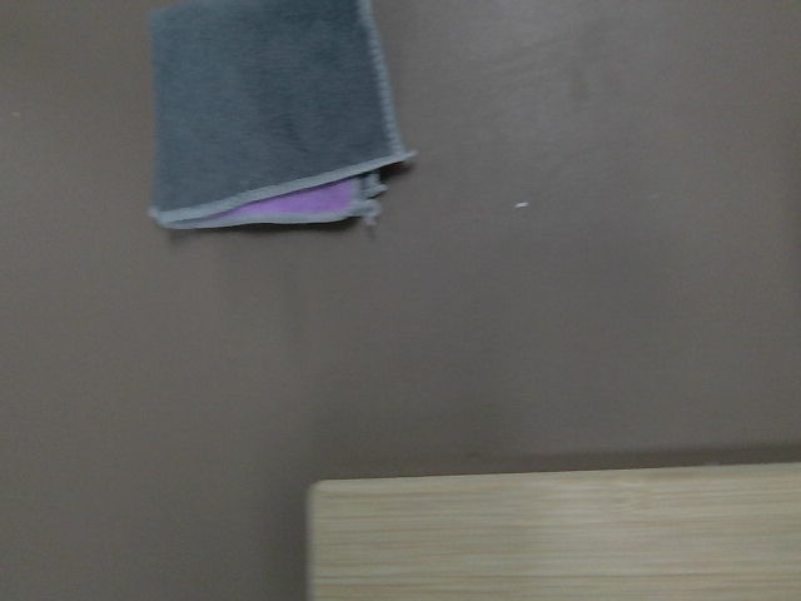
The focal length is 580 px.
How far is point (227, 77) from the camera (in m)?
0.314
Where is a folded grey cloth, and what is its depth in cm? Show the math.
Pixel: (269, 108)
Edges: (155, 115), (394, 115)
Apparent span = 394 - 155 = 239 px
Real span ~ 13.5 cm
Distance = focal length * real span / apparent span = 580 * 13.5 / 239 = 32.8 cm
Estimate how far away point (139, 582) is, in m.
0.301
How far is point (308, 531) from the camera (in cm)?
29.1
